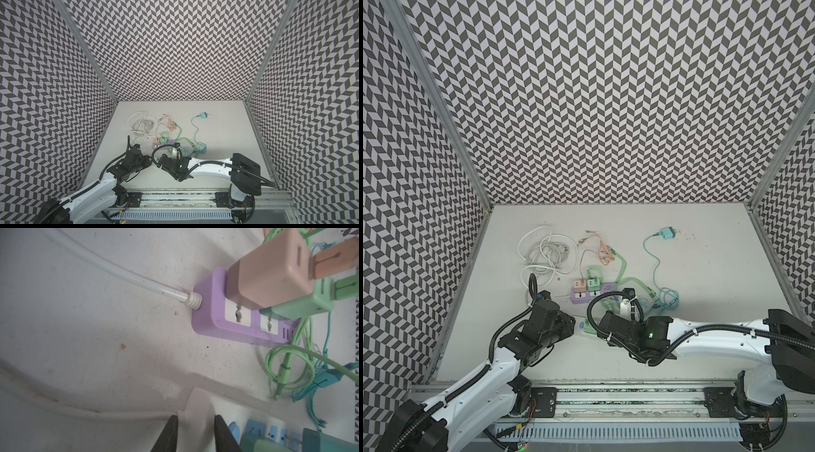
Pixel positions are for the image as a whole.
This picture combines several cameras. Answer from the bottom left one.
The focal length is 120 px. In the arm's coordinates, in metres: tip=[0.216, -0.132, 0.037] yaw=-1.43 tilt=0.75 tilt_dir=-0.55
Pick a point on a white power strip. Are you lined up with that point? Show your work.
White power strip: pixel (204, 402)
Where the gripper would land if lowered vertically: (190, 421)
Error right in the picture ≈ 0.010 m
Error up in the picture ≈ 0.013 m
Picture right, in the arm's axes = (cos(yaw), sin(yaw)) = (cos(-1.43), sin(-1.43)) = (0.140, -0.990)
Picture up, in the arm's axes = (-sin(yaw), cos(yaw)) = (0.990, 0.140)
Move = error right * picture right + error up * picture up = 0.010 * (0.140, -0.990) + 0.013 * (0.990, 0.140) = (0.014, -0.008) m
Target = tip + move = (0.216, -0.132) + (0.014, -0.008) = (0.230, -0.140) m
Distance to move = sqrt(0.014^2 + (-0.008)^2) = 0.016 m
Lined up (within 0.02 m)? 0.016 < 0.02, so yes
